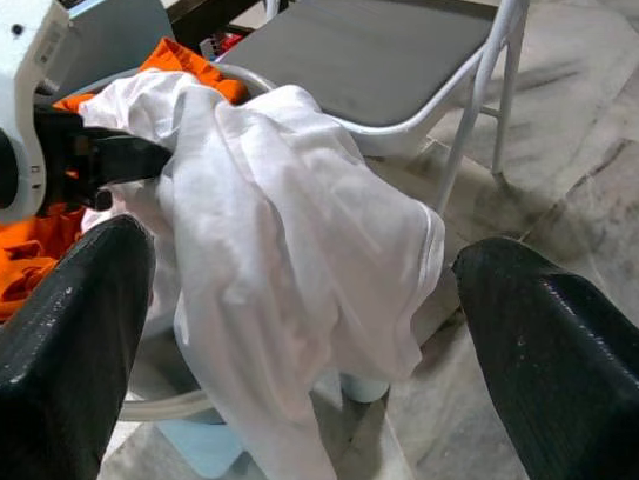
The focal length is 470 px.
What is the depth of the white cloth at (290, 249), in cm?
33.0
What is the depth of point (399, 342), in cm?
37.4
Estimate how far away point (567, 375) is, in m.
0.07
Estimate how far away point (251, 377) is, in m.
0.32
